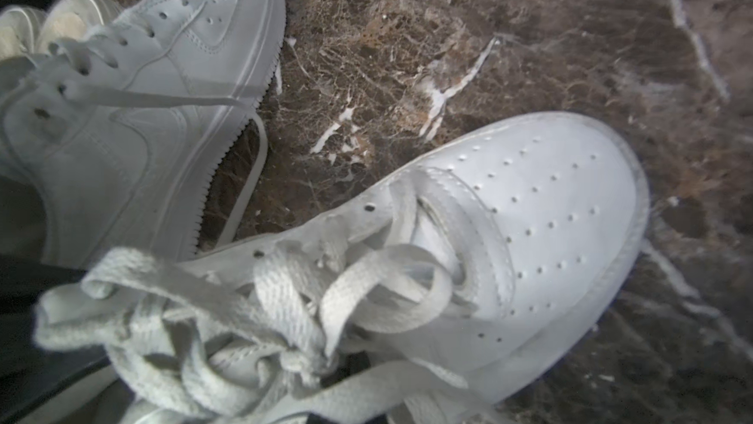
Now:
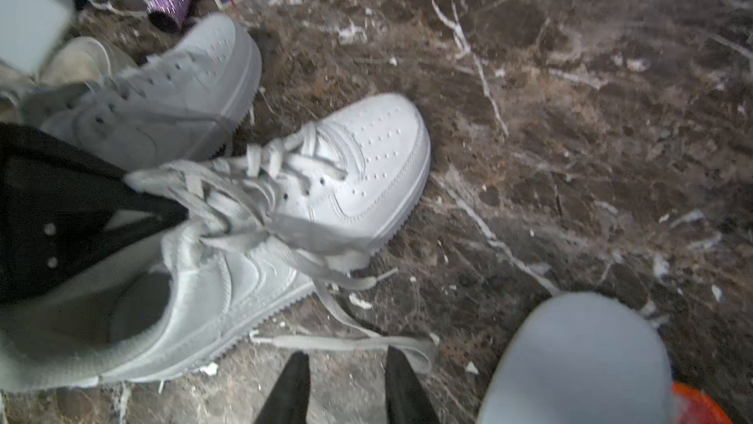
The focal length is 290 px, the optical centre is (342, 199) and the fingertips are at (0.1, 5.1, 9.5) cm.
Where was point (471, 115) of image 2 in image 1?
[646, 65]
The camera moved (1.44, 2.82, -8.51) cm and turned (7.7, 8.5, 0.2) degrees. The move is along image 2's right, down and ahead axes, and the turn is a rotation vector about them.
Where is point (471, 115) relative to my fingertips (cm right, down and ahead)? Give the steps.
In image 1: (646, 65)
Lens distortion: small
Without the rotation = (646, 65) rotated by (-7.7, -8.5, -0.2) degrees = (556, 122)
Disparity in x = 556 − 471 = 85 px
Pixels from centre = 556 − 342 = 214 px
Depth = (focal length × move right − pixels from centre × move ahead) ÷ disparity = (290 × 1.44 − 214 × (-8.51)) ÷ 85 = (417.6 − (-1821.14)) ÷ 85 = 2238.74 ÷ 85 = 26.3 cm
Right of the camera ≈ 11.8 cm
Down from the camera ≈ -7.2 cm
From the fingertips = (right, down, depth) − fingertips = (11.8, -7.2, 26.3) − (0.1, 5.1, 9.5) = (11.7, -12.3, 16.8) cm
Would closing now pinch that exact spot? no
